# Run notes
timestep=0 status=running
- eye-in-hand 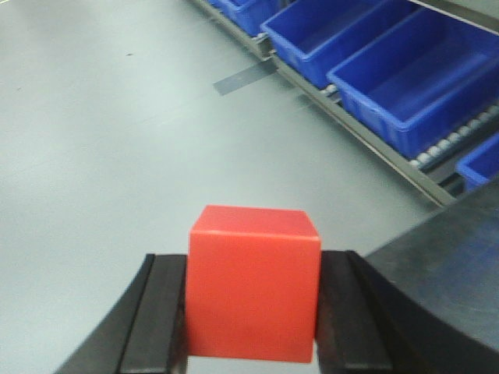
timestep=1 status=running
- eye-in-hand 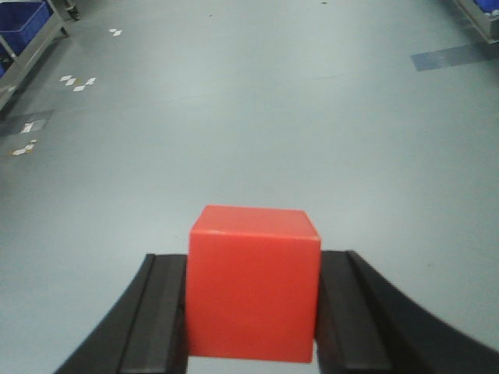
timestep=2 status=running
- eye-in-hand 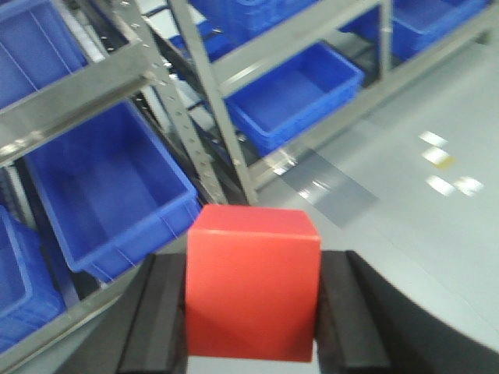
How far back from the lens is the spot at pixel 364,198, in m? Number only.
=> 1.10
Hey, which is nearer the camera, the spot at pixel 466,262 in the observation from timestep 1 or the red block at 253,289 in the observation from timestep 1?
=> red block at 253,289 in the observation from timestep 1
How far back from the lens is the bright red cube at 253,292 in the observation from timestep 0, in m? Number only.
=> 0.10
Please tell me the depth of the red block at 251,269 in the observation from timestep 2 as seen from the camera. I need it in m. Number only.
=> 0.10
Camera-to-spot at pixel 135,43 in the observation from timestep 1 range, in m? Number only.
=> 2.71
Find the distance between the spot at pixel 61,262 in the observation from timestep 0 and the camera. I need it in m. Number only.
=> 1.30
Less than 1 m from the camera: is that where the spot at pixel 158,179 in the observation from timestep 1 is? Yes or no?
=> no
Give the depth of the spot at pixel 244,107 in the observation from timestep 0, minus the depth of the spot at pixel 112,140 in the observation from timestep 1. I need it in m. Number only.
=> -0.43
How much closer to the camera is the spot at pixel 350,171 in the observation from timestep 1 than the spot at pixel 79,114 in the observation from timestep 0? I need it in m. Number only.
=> 0.45
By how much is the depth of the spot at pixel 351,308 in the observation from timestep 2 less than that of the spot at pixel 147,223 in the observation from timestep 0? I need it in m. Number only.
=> 1.22
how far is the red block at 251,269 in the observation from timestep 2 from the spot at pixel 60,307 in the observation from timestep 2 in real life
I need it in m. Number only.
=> 1.16
